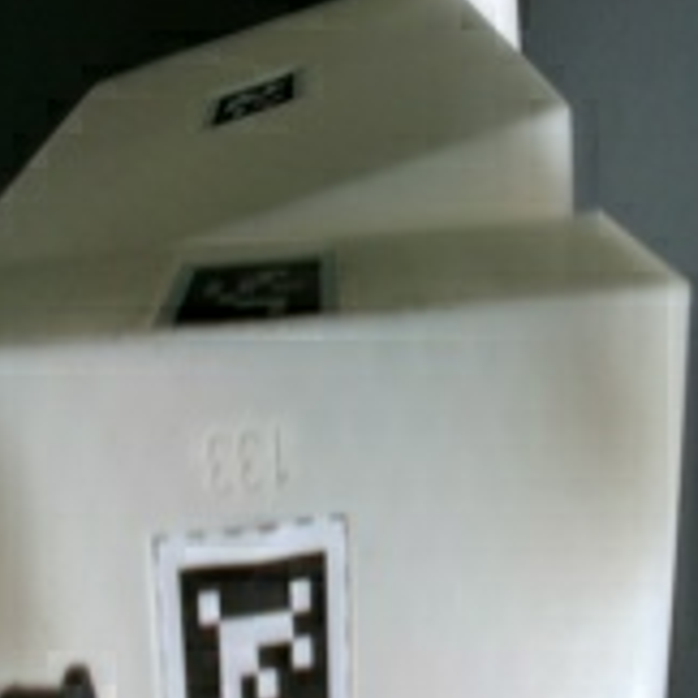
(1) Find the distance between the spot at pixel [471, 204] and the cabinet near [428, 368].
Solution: The distance is about 3.3 cm.
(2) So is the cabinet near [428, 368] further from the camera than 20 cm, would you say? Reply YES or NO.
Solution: NO
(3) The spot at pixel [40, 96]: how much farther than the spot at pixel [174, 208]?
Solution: By about 11.0 cm.
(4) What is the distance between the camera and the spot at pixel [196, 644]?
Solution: Looks like 9.7 cm.
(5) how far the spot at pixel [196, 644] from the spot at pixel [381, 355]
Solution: They're about 3.5 cm apart.
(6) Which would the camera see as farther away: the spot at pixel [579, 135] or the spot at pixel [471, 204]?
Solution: My answer is the spot at pixel [579, 135].
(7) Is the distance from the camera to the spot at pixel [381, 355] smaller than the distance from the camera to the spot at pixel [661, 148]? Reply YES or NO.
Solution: YES
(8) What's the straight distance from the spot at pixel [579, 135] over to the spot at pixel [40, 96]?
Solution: It's about 19.4 cm.
